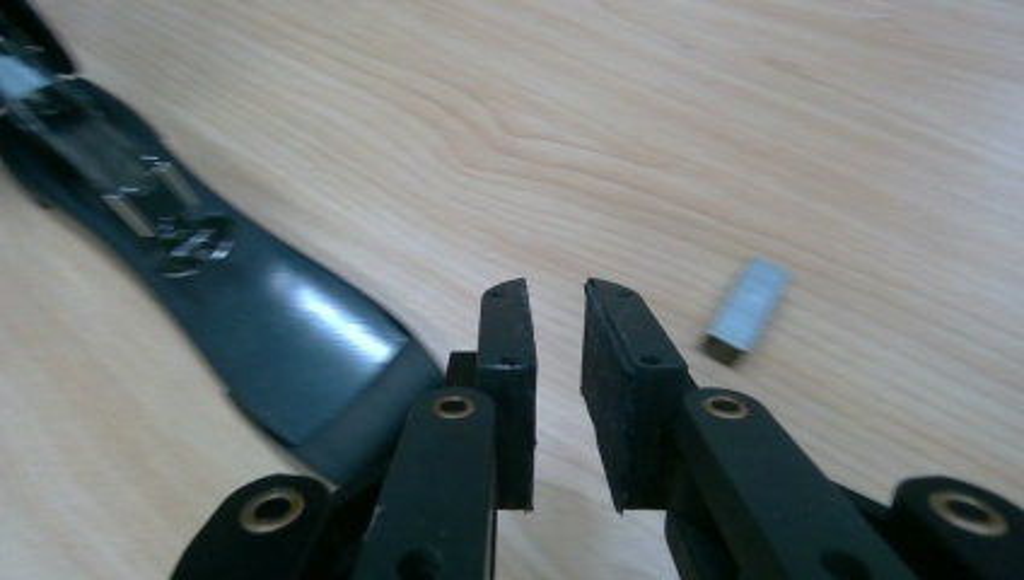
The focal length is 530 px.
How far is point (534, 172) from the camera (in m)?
0.21
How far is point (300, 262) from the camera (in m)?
0.17
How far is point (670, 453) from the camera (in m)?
0.08
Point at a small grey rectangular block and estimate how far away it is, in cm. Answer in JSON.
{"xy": [745, 312], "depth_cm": 16.0}
